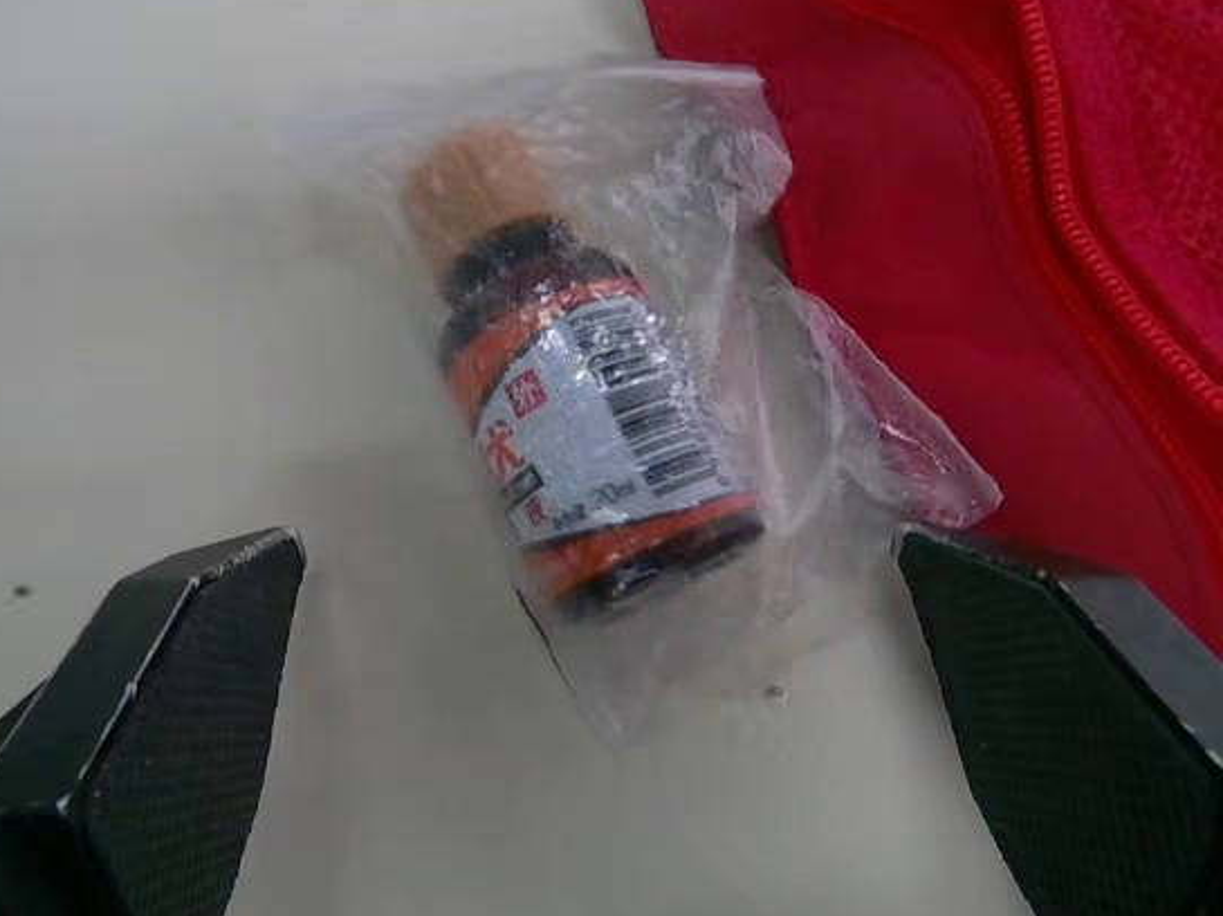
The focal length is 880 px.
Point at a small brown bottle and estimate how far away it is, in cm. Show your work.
Pixel: (591, 425)
Opposite edges: (463, 412), (656, 312)
Span in the image = √((656 - 463)² + (412 - 312)²) = 217 px
Actual span ≈ 2.6 cm
Distance from the camera = focal length × actual span / span in the image = 880 × 2.6 / 217 = 10.5 cm
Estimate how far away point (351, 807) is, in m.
0.095
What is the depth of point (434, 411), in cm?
11.5
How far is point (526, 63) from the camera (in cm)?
13.2
